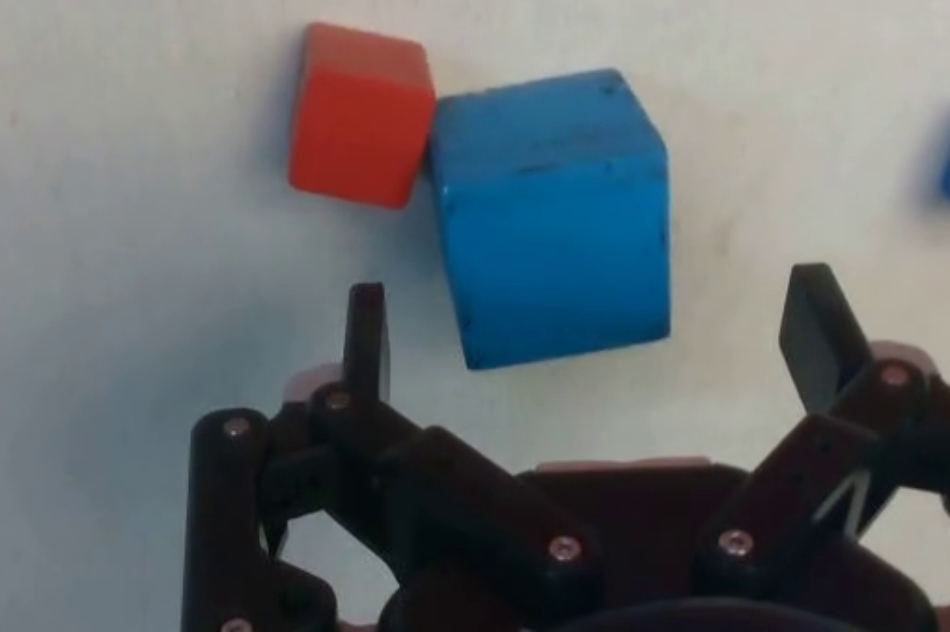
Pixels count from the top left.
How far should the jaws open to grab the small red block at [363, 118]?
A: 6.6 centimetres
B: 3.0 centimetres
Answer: B
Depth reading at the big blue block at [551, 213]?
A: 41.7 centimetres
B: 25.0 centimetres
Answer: B
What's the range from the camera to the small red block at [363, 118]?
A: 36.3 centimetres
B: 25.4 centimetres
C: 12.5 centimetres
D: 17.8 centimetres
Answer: B
